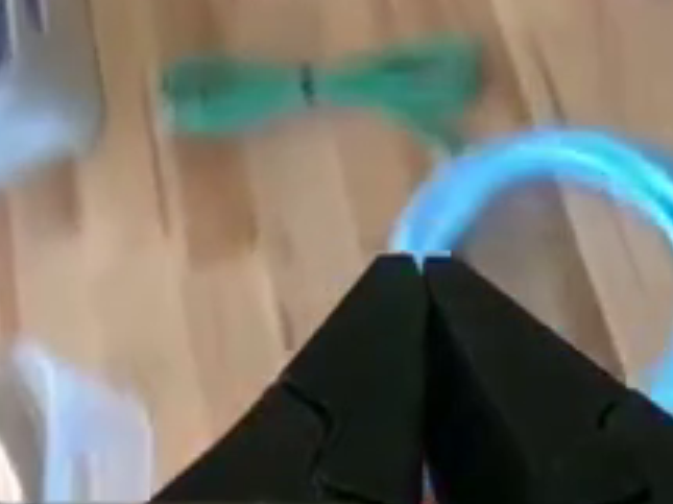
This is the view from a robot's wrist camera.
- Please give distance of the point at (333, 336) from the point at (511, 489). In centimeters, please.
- 2.0 centimeters
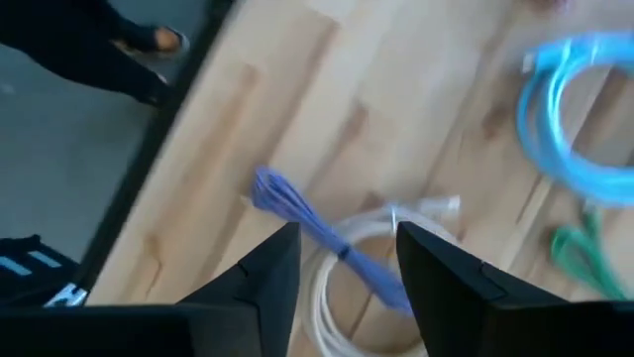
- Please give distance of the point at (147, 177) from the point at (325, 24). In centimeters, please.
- 21.4 centimeters
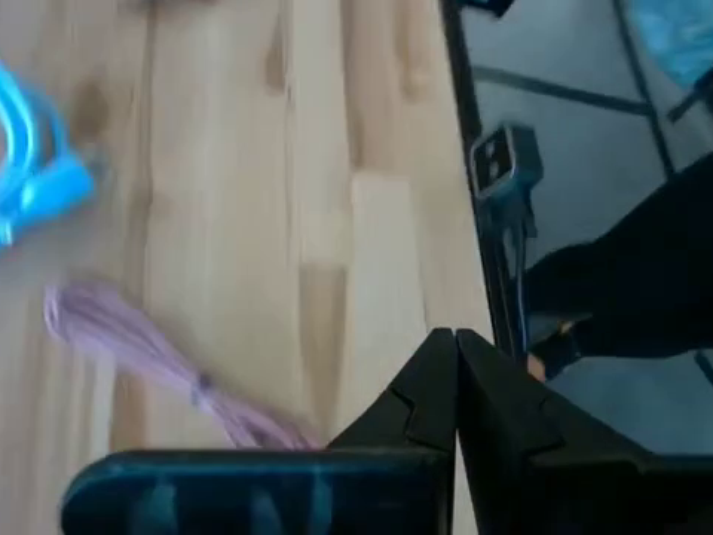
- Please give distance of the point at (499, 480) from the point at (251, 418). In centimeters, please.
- 22.2 centimeters
